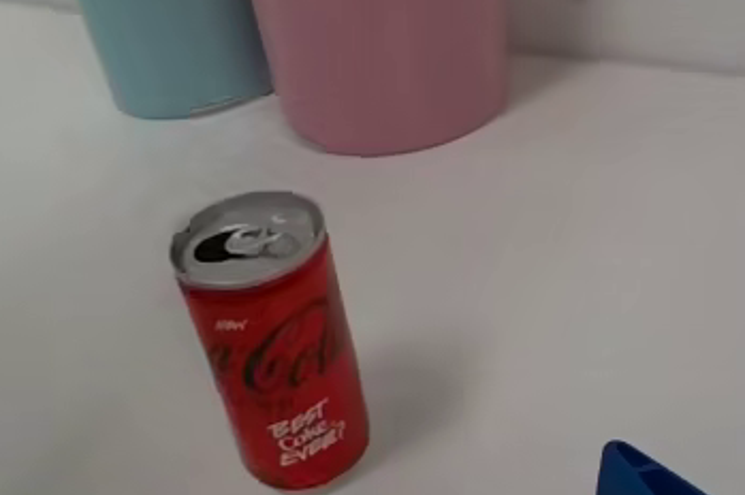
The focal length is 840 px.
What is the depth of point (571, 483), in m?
0.29
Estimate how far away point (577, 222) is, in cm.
40.8
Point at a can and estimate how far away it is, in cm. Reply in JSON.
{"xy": [261, 291], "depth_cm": 25.6}
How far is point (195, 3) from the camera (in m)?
0.55
